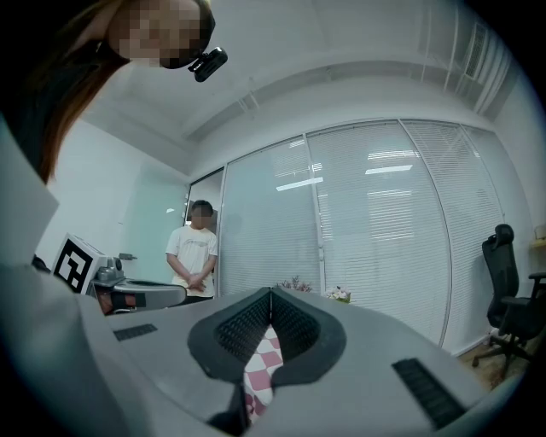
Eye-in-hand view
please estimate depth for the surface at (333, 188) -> The depth is 38.5 inches.
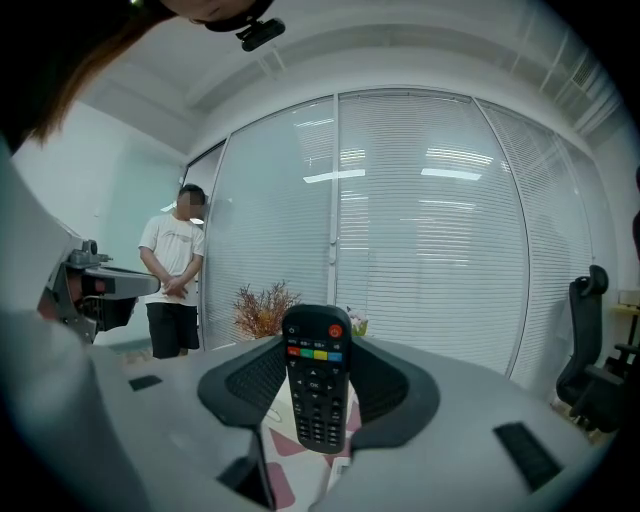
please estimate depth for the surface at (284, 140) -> The depth is 35.0 inches.
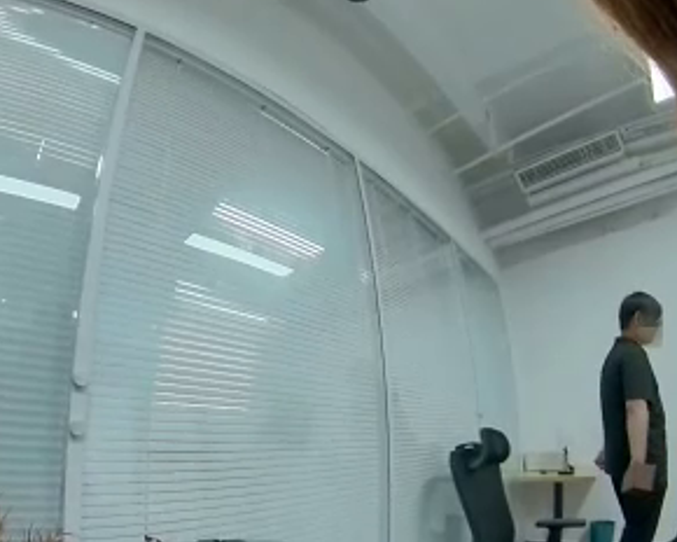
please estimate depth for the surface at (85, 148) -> The depth is 28.1 inches.
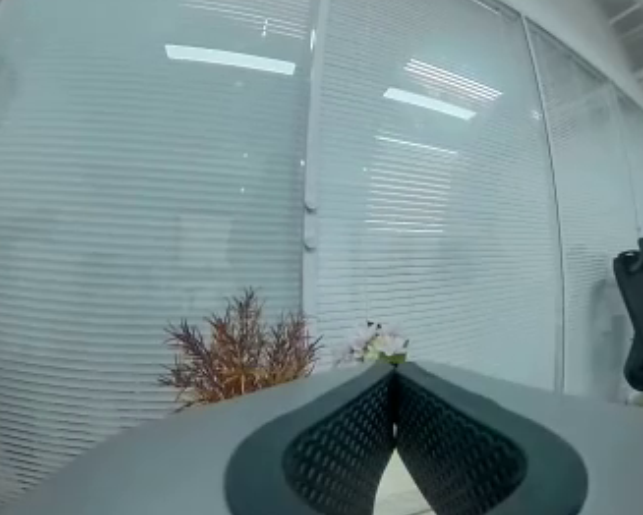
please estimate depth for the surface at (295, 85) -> The depth is 29.4 inches.
